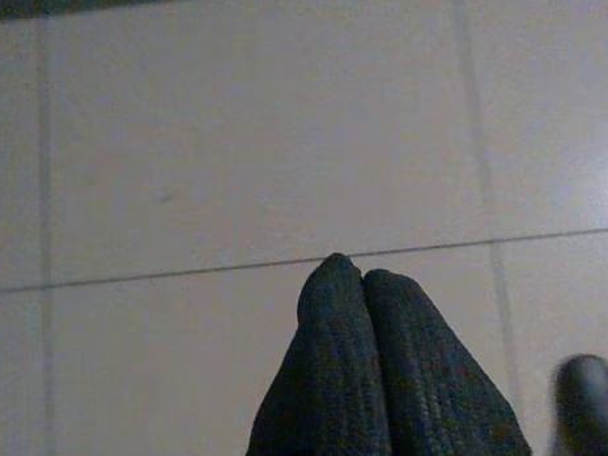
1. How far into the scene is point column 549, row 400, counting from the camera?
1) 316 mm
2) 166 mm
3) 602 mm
3) 602 mm
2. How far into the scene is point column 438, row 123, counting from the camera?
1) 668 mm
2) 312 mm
1) 668 mm
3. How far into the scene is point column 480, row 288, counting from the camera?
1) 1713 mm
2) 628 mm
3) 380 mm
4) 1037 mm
2) 628 mm
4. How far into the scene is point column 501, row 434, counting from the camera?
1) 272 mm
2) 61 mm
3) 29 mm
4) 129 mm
2) 61 mm
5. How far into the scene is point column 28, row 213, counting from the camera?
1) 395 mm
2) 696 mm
2) 696 mm
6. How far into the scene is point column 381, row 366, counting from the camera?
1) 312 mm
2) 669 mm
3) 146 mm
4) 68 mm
4) 68 mm
